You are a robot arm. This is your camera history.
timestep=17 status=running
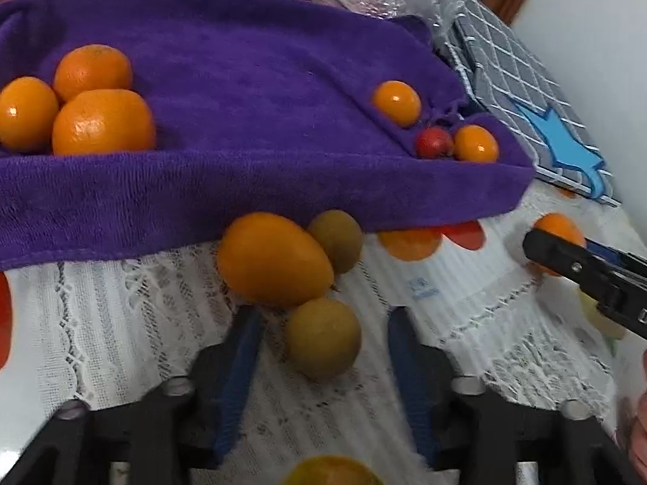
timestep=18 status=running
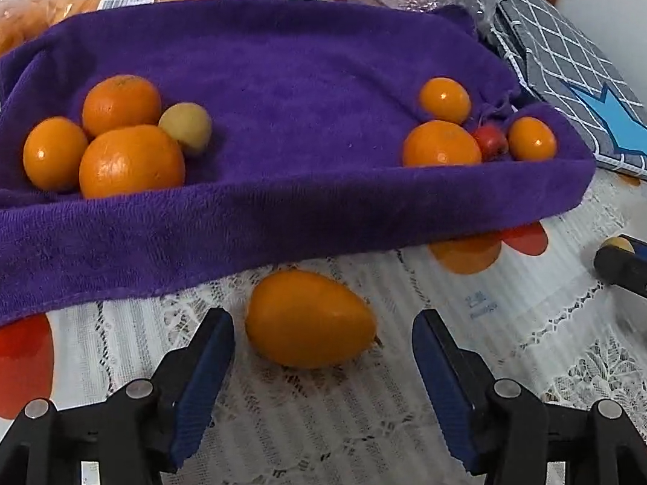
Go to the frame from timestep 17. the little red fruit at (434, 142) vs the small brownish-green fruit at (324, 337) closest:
the small brownish-green fruit
